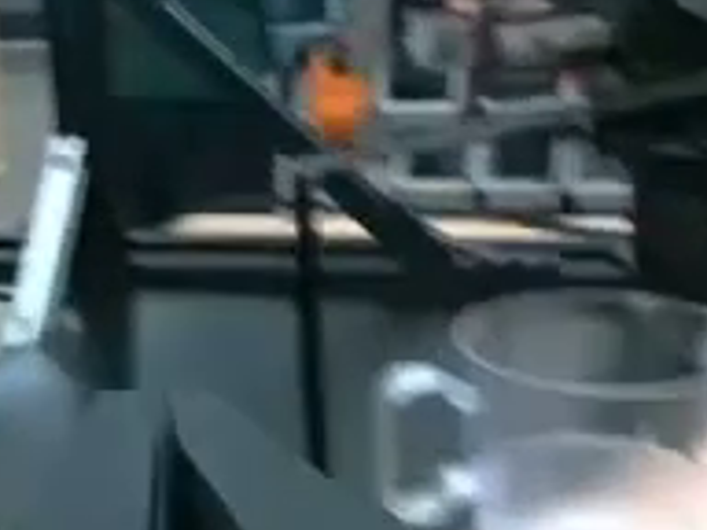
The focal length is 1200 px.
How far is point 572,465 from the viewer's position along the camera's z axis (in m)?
0.312

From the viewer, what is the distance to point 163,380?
63.7cm

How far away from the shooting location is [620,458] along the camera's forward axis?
12.11 inches

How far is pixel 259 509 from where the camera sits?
80 mm

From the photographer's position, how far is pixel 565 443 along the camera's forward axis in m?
0.310

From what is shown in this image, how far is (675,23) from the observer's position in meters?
0.512

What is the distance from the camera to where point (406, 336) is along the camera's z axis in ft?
2.289

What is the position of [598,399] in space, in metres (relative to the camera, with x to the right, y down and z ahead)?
(0.054, 0.031, 0.303)

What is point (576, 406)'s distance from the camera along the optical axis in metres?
0.305

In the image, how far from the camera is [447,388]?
33.4 cm
